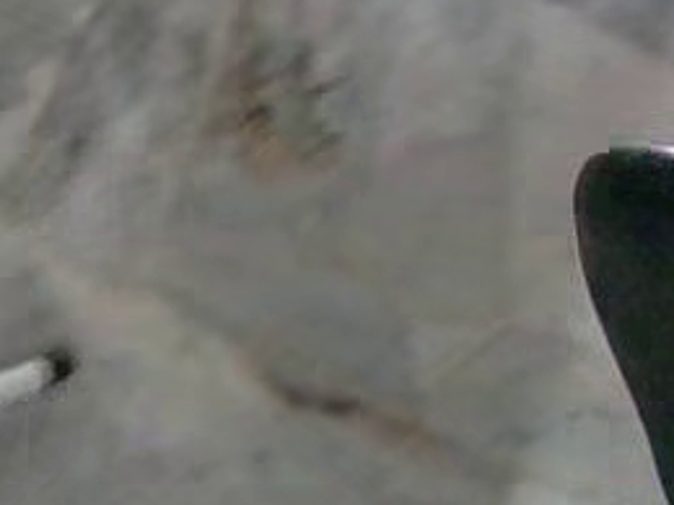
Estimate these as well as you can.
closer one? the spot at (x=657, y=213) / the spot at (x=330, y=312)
the spot at (x=657, y=213)
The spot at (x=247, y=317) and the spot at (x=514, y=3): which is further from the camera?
the spot at (x=514, y=3)
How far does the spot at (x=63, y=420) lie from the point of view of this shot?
roughly 0.877 m
